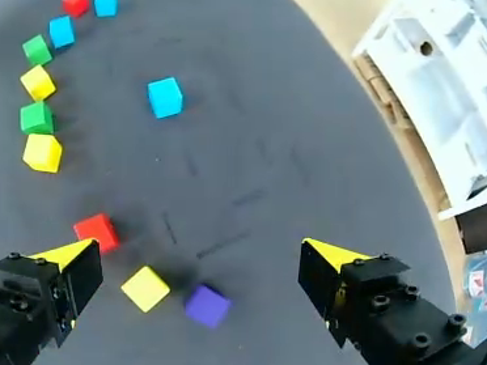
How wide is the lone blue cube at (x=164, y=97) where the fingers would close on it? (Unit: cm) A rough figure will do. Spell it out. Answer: Three centimetres.
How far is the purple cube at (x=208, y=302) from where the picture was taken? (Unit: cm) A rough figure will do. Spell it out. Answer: Twenty-one centimetres.
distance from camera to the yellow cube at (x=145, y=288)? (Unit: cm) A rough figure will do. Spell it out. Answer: Twenty-one centimetres.
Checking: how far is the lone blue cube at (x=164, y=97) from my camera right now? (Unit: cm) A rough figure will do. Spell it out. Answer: Twenty-nine centimetres.
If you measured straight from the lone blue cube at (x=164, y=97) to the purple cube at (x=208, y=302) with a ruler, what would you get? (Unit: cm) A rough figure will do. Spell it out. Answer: Twenty-one centimetres.
